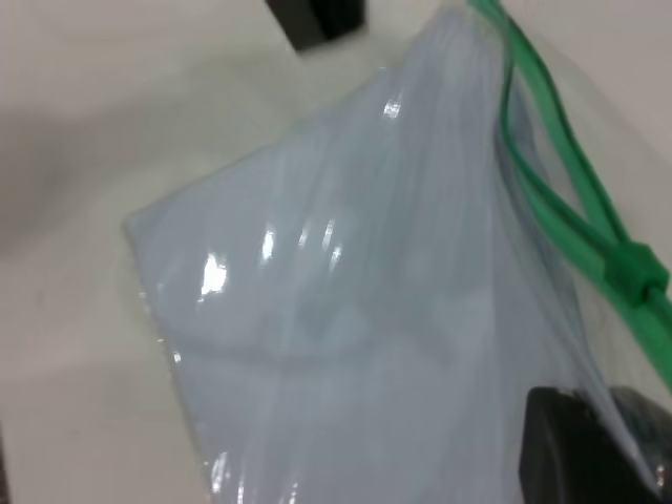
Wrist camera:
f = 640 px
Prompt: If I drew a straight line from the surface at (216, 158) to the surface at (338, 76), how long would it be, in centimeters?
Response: about 8.6cm

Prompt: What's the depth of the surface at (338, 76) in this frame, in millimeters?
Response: about 375mm

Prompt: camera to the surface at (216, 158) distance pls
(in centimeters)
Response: about 36.8cm

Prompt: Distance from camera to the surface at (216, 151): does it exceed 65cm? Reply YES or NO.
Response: NO

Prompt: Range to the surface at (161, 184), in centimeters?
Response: about 37.0cm

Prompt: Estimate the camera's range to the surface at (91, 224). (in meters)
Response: about 0.373m

